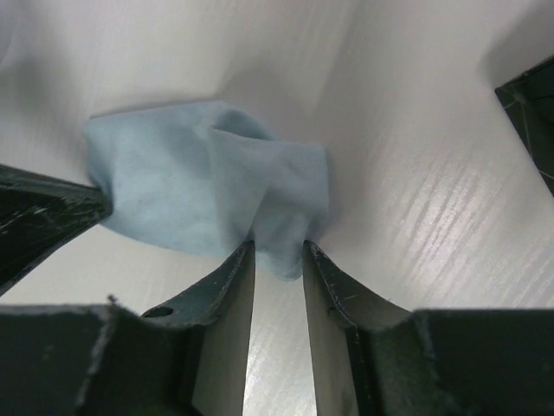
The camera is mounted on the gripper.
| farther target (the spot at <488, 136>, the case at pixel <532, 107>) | the spot at <488, 136> |
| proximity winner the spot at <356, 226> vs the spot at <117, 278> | the spot at <356, 226> |
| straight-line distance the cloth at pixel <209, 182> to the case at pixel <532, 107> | 4.9in |
